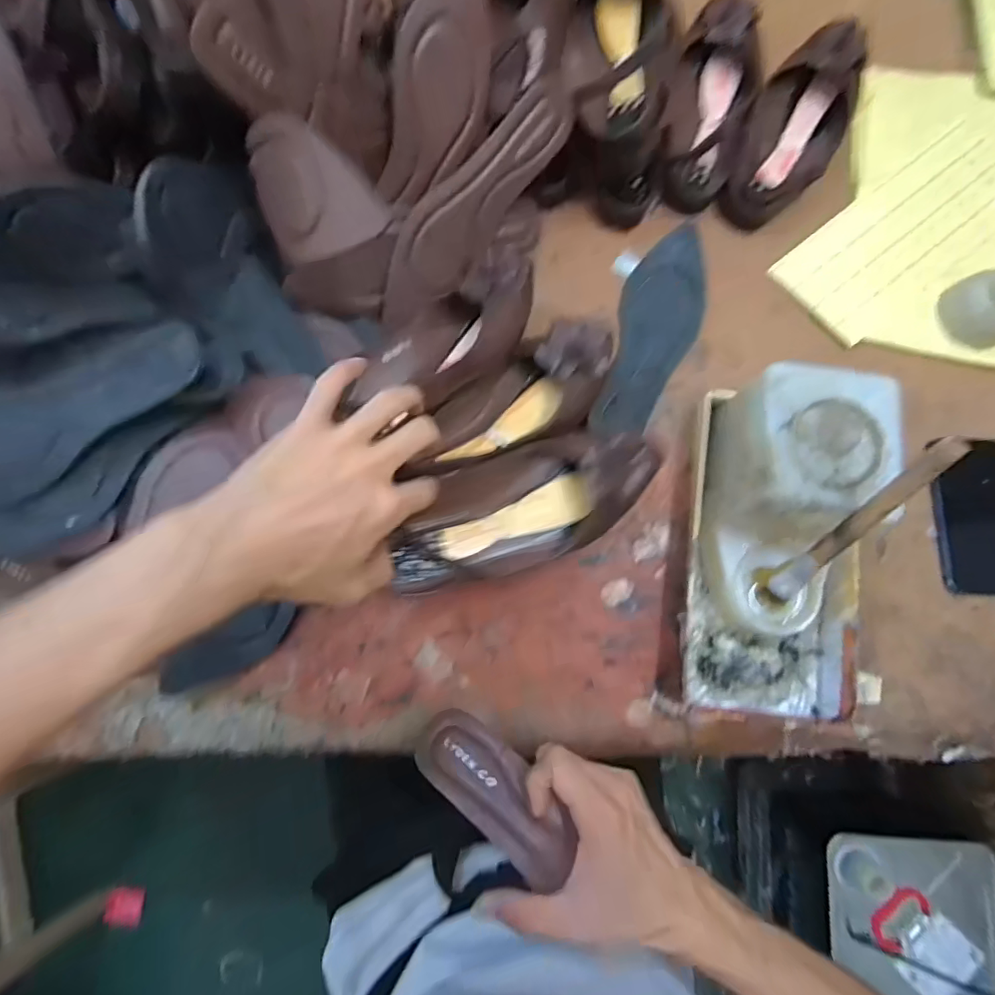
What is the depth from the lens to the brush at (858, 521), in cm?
36.4
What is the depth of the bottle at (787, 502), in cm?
43.0
